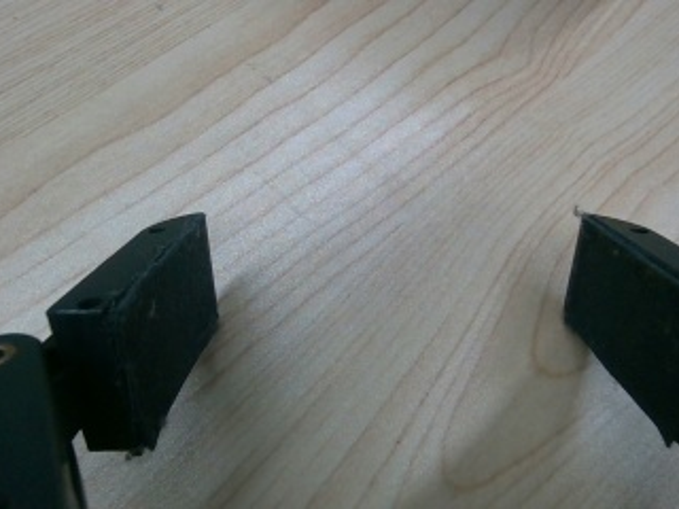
Figure out whether the point at (578, 300) or the point at (60, 43) is nearer the camera. Answer in JSON. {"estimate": "point at (578, 300)"}
the camera and the point at (677, 317) less than 3.1 cm apart? Answer in JSON. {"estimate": false}
Less than 2.7 cm between the lens and the point at (122, 384)? Answer in JSON. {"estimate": false}
How far away does the point at (230, 348) sit from the point where this was shot? Measure in centimeters. Answer in JSON. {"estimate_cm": 10.2}
Distance of the point at (588, 64) from the lens? Measure in centimeters. Answer in JSON. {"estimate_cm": 13.3}
What distance is the point at (624, 145) from the camera at? Measure in centimeters. Answer in JSON. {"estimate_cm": 12.1}
